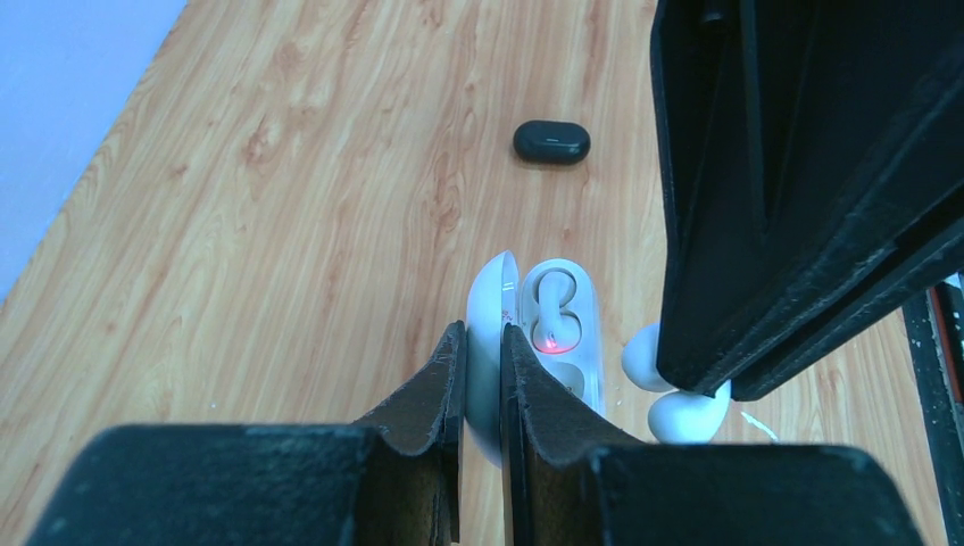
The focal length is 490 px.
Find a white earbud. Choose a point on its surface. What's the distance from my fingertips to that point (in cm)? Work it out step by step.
Where the fingertips would meet: at (486, 335), depth ≈ 14.9 cm
White earbud: at (557, 330), depth ≈ 14.9 cm
Forward = object depth − fingertip depth = 14.9 − 14.9 = 0.0 cm
Right of the fingertips ≈ 2.2 cm
Down from the fingertips ≈ -0.1 cm
Total distance = √(forward² + right² + down²) = √(0.0² + 2.2² + (-0.1)²) = 2.2 cm
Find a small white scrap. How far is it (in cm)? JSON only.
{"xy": [751, 420], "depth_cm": 34.3}
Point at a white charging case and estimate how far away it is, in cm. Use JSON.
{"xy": [504, 304], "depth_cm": 14.3}
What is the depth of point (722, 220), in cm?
9.1
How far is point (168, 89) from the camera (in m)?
0.485
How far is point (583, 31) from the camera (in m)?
0.507
